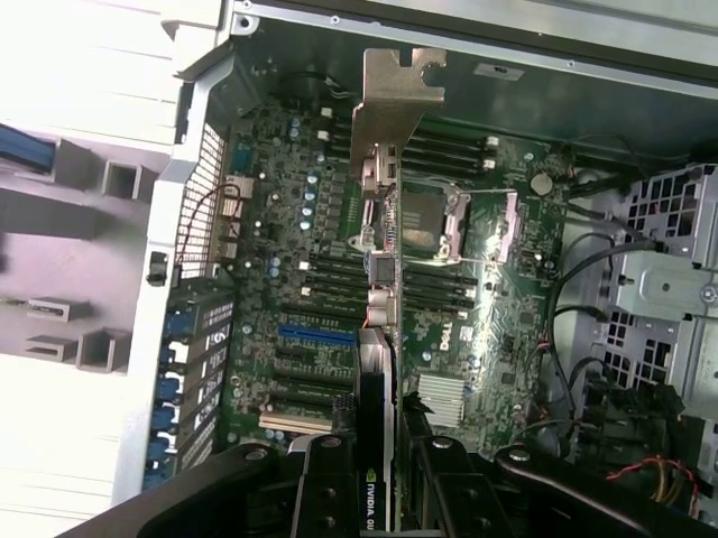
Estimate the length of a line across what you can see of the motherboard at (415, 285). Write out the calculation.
True span ≈ 29.3 cm
Edges: (225, 270), (546, 296)
Span in pixels = √((546 - 225)² + (296 - 270)²) = 322 px
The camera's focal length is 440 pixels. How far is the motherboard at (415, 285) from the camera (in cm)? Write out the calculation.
Depth = focal length × true span / span in pixels = 440 × 29.3 / 322 = 40.0 cm
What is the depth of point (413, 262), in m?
0.401
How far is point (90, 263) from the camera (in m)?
0.409
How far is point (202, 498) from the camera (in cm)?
8.5
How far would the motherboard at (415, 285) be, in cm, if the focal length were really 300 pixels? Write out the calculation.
Depth = focal length × true span / span in pixels = 300 × 29.3 / 322 = 27.3 cm
